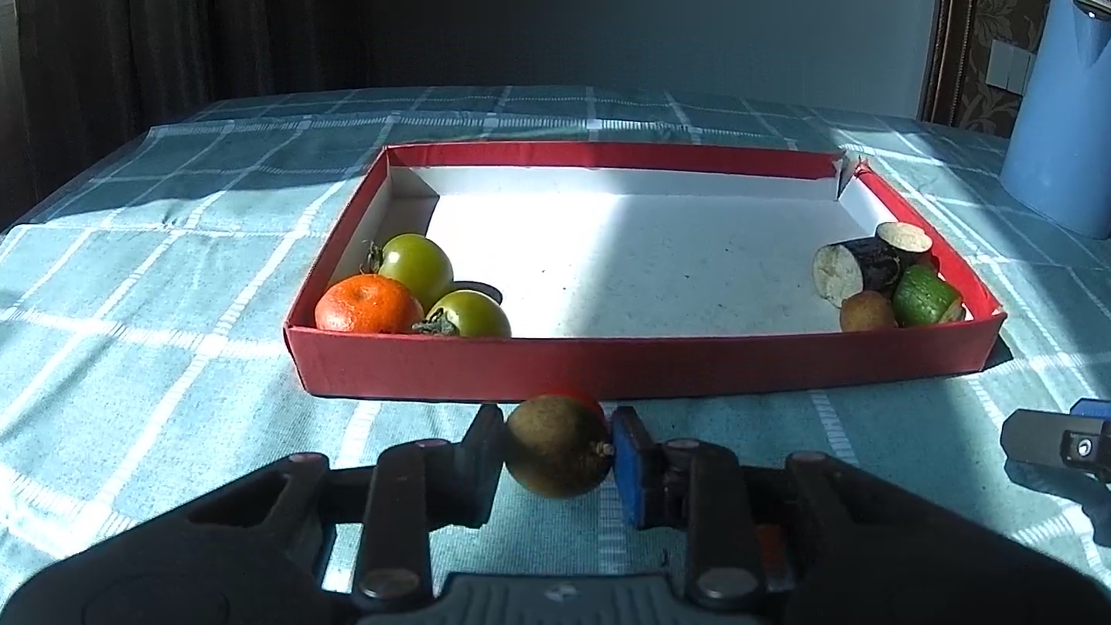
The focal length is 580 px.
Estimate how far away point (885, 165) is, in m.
0.463
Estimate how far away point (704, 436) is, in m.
0.202
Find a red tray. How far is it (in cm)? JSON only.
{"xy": [645, 363], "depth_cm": 20.3}
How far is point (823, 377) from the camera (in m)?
0.216
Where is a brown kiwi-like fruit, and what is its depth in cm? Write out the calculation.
Pixel: (556, 445)
Opposite edges: (557, 498), (559, 396)
Apparent size = sqrt((559 - 557)^2 + (498 - 396)^2) = 102 px
Real size ≈ 2.7 cm
Depth = focal length * real size / apparent size = 580 * 2.7 / 102 = 15.4 cm
